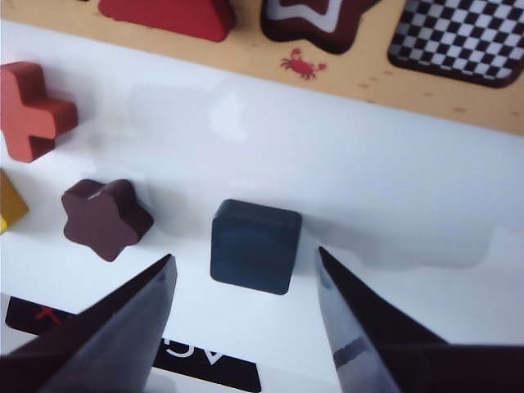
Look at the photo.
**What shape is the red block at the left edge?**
It is shaped like a plus or cross.

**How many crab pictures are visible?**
There is one crab picture visible.

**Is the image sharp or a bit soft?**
The image is a bit soft and slightly blurry.

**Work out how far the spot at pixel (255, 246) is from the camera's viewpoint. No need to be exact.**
5 in

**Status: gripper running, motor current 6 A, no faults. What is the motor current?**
The motor current is 6 A.

